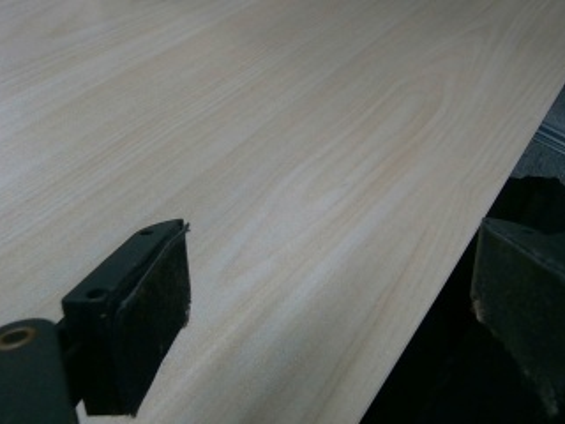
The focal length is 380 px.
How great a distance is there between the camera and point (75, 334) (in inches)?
2.58

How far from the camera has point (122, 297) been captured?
2.69 inches

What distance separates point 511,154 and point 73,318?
0.206m

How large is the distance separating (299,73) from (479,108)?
10.4 centimetres

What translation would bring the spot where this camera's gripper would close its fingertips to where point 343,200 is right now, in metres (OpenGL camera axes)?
(0.012, 0.013, -0.057)

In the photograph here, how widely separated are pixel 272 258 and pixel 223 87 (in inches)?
4.12

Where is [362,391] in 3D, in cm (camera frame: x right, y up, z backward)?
(2.7, -6.0, -12.7)

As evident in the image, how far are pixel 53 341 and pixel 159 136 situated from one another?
0.443 ft

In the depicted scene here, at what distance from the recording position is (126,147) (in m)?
0.179

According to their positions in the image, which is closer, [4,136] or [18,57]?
[4,136]

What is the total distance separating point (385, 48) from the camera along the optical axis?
0.780ft

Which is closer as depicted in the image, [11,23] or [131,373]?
[131,373]

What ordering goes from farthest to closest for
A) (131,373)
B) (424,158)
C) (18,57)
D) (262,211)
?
1. (18,57)
2. (424,158)
3. (262,211)
4. (131,373)

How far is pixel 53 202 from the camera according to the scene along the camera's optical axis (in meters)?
0.160

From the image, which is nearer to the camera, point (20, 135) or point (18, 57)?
point (20, 135)

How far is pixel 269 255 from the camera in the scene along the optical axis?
153 mm

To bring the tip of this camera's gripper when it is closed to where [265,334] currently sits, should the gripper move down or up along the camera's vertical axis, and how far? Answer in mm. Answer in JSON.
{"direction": "down", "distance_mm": 36}

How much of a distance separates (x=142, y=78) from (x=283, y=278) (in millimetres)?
135

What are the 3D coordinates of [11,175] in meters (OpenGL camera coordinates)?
(-0.114, 0.015, -0.166)

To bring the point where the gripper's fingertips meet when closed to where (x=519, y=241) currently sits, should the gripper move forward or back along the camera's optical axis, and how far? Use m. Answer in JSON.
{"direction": "back", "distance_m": 0.034}

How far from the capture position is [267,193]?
17.0 cm

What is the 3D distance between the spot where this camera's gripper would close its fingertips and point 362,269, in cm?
4.5

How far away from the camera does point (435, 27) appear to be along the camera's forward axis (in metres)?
0.256

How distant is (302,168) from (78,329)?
5.03 inches

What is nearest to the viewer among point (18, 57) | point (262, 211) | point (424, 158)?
point (262, 211)

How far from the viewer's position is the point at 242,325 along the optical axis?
0.448ft

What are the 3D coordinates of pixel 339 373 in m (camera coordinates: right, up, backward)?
(0.020, -0.055, -0.129)
